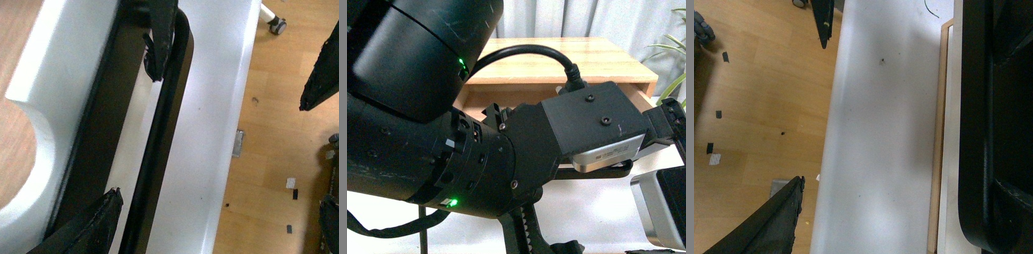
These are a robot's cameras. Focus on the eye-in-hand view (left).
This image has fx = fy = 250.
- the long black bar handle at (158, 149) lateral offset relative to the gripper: Left: 2.3 cm
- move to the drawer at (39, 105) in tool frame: Left: 5.6 cm, up: 4.1 cm and back: 0.8 cm
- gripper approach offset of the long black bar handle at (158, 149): 0.6 cm
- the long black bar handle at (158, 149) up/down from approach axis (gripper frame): Up: 1.7 cm
